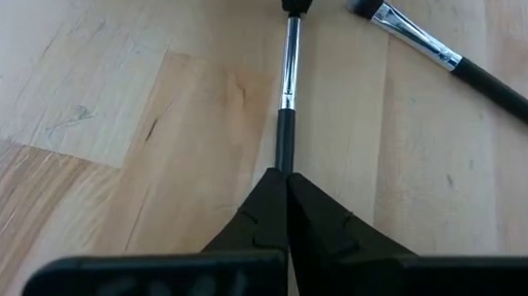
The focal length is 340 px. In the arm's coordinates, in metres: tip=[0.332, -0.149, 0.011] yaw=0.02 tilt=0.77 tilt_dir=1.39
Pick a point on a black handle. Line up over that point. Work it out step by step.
Black handle: pixel (282, 150)
Spot straight below the gripper: (287, 186)
Gap right in the picture: about -0.003 m
Gap up in the picture: about 0.011 m
Picture right, in the arm's axes = (cos(yaw), sin(yaw)) = (cos(0.02), sin(0.02)) = (1.000, 0.020)
Picture up, in the arm's axes = (-sin(yaw), cos(yaw)) = (-0.020, 1.000)
Move = gap right * picture right + gap up * picture up = -0.003 * (1.000, 0.020) + 0.011 * (-0.020, 1.000) = (-0.003, 0.011) m
Target = tip + move = (0.332, -0.149) + (-0.003, 0.011) = (0.329, -0.138) m
Distance to move = sqrt((-0.003)^2 + 0.011^2) = 0.011 m
Lined up to begin with (within 0.02 m)? 0.011 < 0.02, so yes
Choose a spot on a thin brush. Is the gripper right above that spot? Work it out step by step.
Thin brush: pixel (285, 73)
Spot straight below the gripper: (287, 186)
Gap right in the picture: about 0.000 m
Gap up in the picture: about 0.042 m
Picture right, in the arm's axes = (cos(yaw), sin(yaw)) = (cos(0.02), sin(0.02)) = (1.000, 0.020)
Picture up, in the arm's axes = (-sin(yaw), cos(yaw)) = (-0.020, 1.000)
Move = gap right * picture right + gap up * picture up = 0.000 * (1.000, 0.020) + 0.042 * (-0.020, 1.000) = (-0.001, 0.042) m
Target = tip + move = (0.332, -0.149) + (-0.001, 0.042) = (0.331, -0.107) m
Distance to move = sqrt((-0.001)^2 + 0.042^2) = 0.042 m
Lined up (within 0.02 m)? 0.042 >= 0.02, so no
